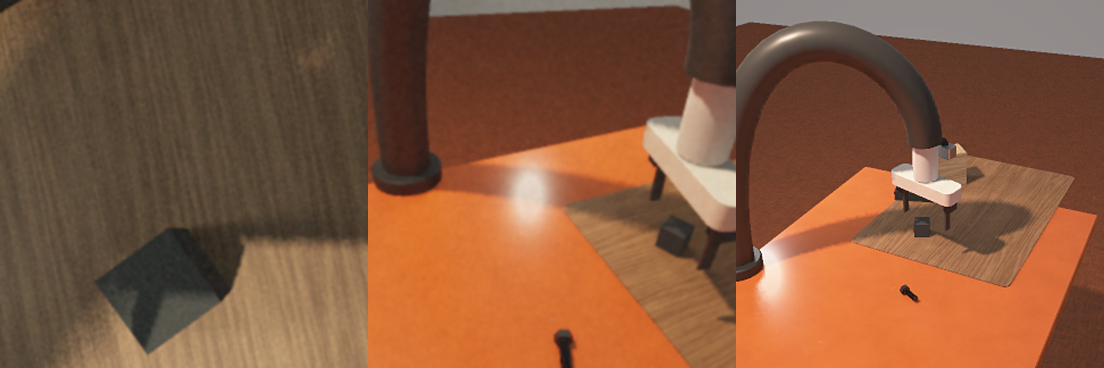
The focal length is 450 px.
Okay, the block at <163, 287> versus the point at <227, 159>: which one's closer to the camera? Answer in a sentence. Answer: From the camera's viewpoint, the closer of the block at <163, 287> and the point at <227, 159> is the block at <163, 287>.
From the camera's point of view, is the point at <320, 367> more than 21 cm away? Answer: Nope
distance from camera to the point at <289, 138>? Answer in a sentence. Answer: The distance between the lens and the point at <289, 138> is 17.2 cm.
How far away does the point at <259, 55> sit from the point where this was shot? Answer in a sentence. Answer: The point at <259, 55> has a depth from the camera of 17.8 cm.
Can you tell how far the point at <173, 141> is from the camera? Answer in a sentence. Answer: The point at <173, 141> appears at a camera distance of 18.3 cm.
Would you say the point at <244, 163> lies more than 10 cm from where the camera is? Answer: Yep
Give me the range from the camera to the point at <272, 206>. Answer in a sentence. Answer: The range from the camera to the point at <272, 206> is 17.1 cm.
